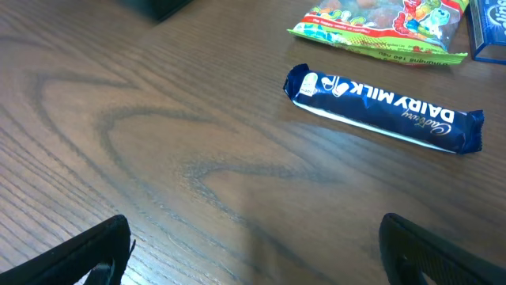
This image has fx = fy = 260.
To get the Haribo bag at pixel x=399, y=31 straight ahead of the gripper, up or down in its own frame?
up
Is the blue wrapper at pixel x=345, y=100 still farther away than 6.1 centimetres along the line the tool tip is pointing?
Yep.
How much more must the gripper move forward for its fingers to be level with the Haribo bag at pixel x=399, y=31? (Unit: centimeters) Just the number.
17.1
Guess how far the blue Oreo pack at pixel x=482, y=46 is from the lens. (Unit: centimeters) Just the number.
22.3
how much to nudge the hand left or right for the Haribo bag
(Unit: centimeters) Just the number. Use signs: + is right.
12.9
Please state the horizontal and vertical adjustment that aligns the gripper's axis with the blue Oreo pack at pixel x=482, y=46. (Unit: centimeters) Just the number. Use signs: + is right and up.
[20.2, 5.4]
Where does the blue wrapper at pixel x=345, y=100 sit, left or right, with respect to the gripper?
right
